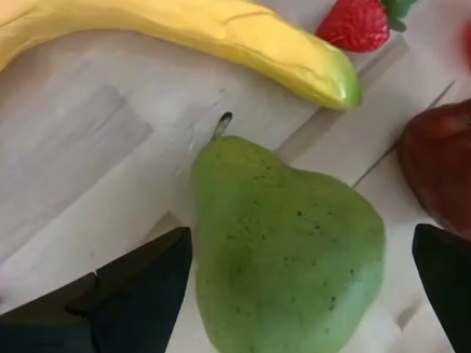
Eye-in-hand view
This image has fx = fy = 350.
The green pear at [285, 262] stays put; if you carried the yellow banana at [156, 14] there, would you move it right or left across the image?
right
To reach the green pear at [285, 262], which vertical direction in the picture must the yellow banana at [156, 14] travel?
down
